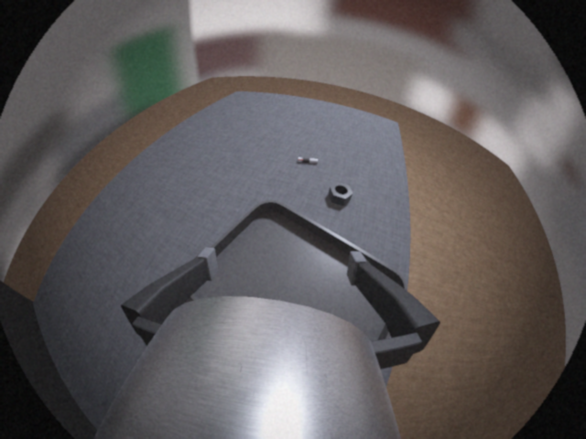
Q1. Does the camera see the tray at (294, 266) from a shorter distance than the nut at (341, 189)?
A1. Yes

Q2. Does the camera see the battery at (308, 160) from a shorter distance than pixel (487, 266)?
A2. Yes

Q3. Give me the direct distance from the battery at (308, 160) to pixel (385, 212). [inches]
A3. 7.8 in

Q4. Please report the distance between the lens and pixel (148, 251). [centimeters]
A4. 26.9 cm

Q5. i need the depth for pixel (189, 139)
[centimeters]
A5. 48.6 cm

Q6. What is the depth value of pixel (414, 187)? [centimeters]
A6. 156.6 cm

